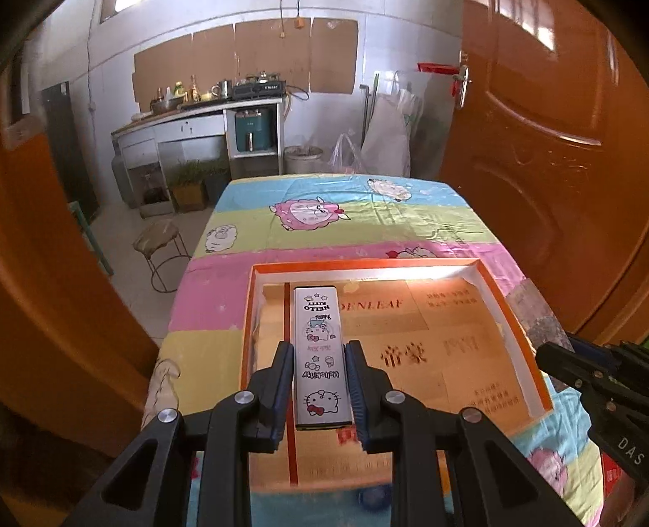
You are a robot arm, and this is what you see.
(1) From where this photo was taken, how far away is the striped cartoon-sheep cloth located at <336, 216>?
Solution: 426 mm
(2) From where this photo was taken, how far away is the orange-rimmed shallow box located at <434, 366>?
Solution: 224 mm
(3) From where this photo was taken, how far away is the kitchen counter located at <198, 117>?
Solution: 1235 mm
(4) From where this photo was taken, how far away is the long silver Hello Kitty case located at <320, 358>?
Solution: 115 mm
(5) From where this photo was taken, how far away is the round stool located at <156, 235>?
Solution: 1017 mm
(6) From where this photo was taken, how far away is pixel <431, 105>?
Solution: 1282 mm
